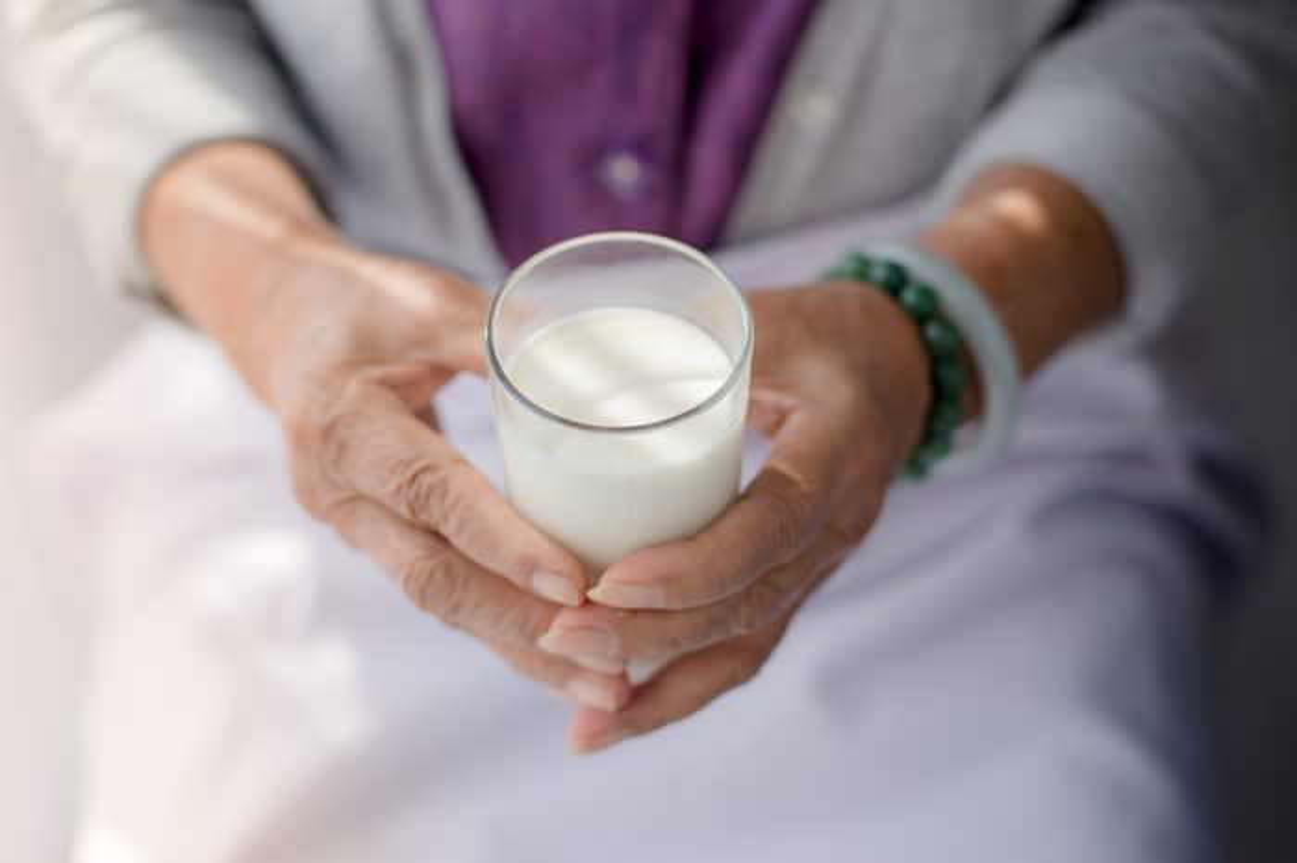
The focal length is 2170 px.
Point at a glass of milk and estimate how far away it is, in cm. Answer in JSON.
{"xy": [619, 393], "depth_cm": 56.7}
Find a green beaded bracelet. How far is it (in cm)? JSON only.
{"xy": [932, 343], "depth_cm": 68.5}
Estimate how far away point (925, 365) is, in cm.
68.3
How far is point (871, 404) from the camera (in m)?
0.647
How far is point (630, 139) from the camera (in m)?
0.755
